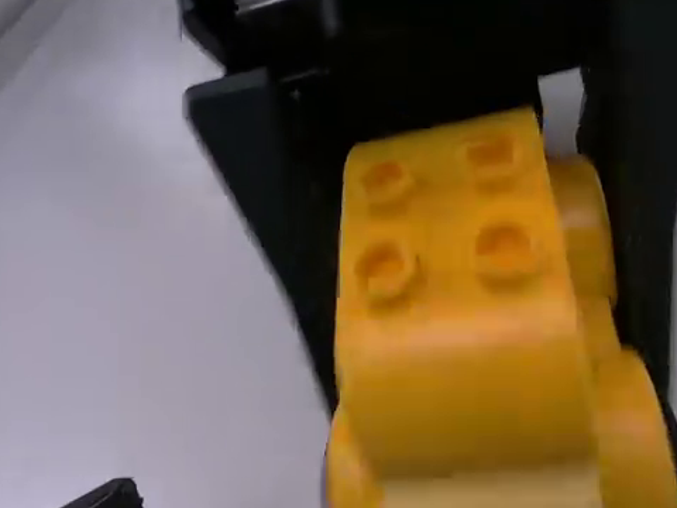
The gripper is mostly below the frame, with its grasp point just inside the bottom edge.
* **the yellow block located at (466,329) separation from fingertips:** 3.8 cm
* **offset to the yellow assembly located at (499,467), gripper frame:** right: 1.3 cm, up: 1.6 cm, back: 0.8 cm
